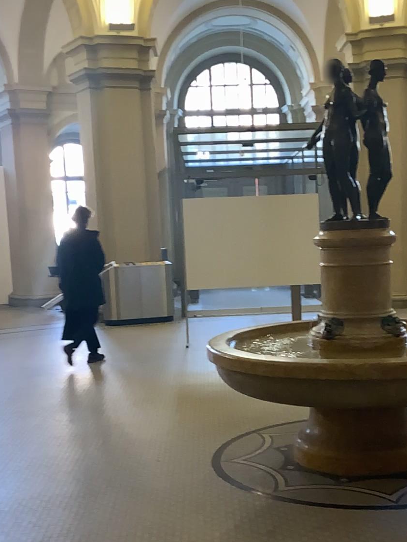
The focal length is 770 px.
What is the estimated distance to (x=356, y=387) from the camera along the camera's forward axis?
398cm

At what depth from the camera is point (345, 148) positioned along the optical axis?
16.0 ft

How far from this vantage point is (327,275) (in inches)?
193

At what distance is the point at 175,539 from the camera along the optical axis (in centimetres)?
374

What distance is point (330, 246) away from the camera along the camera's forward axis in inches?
190

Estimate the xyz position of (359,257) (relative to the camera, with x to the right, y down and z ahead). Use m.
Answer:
(0.97, -0.08, 4.71)

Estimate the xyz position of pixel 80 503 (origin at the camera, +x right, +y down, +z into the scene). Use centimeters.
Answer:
(-68, 129, 427)

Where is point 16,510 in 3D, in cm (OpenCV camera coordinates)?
(-102, 131, 421)

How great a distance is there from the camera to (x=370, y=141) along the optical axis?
4.73 meters

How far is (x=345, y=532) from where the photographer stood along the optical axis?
3.71m

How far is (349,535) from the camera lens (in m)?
3.67

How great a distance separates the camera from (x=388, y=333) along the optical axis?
471 cm
